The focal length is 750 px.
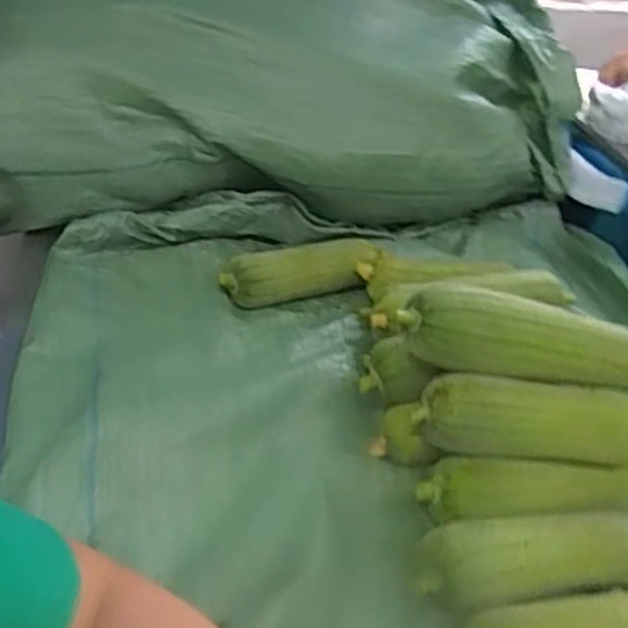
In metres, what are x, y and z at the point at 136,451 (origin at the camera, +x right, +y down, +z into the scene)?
(-0.157, 0.121, 0.662)

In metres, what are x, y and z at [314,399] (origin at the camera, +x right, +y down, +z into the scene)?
(0.000, 0.084, 0.748)

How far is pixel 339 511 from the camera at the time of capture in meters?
0.661

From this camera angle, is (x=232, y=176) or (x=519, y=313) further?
(x=232, y=176)

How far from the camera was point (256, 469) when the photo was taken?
26.78 inches

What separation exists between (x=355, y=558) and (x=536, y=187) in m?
0.625

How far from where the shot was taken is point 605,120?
103.0cm

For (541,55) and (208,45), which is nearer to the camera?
(208,45)

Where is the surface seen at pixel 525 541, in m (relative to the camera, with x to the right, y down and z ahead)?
(0.162, 0.175, 0.604)

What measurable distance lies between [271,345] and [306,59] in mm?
358

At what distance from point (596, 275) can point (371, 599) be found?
0.558 metres

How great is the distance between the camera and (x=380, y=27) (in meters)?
0.995

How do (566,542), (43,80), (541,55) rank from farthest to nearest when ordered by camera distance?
(541,55), (43,80), (566,542)

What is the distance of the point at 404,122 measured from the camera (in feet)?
3.047

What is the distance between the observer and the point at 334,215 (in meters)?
0.997

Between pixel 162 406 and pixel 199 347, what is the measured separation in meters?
0.120

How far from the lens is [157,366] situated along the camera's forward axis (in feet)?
2.447

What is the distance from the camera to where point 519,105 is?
1.075m

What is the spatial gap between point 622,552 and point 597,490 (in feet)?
0.209

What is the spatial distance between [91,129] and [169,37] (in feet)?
0.494

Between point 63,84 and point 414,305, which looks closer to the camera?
point 414,305

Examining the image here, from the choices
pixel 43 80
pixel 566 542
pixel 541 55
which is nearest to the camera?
pixel 566 542

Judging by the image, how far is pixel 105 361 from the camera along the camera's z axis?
2.399 feet
